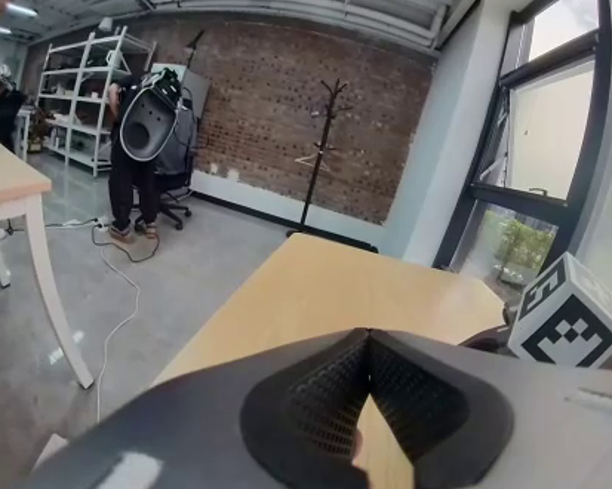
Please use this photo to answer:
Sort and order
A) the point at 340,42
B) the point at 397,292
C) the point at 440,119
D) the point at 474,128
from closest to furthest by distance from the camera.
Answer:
the point at 397,292 < the point at 474,128 < the point at 440,119 < the point at 340,42

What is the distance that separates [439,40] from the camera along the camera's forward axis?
62.34 inches

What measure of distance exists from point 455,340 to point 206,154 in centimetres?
321.1

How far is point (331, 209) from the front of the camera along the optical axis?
106.21 inches

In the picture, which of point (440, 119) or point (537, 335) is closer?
point (537, 335)

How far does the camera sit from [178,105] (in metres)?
1.40

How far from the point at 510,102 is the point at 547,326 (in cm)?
175.4

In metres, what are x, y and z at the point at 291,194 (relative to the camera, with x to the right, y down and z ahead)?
(-0.193, -0.603, 2.735)

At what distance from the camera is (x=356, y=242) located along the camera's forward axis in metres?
2.76

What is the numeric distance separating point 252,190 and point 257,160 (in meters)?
0.37

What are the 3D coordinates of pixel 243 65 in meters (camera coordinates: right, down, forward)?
(-0.888, -2.137, 2.311)

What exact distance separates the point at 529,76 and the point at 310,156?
2.23 meters

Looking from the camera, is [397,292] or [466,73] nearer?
[397,292]

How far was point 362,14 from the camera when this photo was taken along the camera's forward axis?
150.2 centimetres

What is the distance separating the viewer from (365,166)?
7.976 ft

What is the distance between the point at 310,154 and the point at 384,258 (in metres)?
2.21

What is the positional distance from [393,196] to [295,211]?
122.1 cm

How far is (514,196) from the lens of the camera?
0.78 metres

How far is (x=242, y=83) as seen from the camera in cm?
239.1

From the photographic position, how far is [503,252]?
101.4cm

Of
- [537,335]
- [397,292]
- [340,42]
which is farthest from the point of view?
[340,42]

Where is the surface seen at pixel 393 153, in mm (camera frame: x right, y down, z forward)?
(981, -1063, 2304)

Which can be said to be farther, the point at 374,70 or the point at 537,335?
the point at 374,70
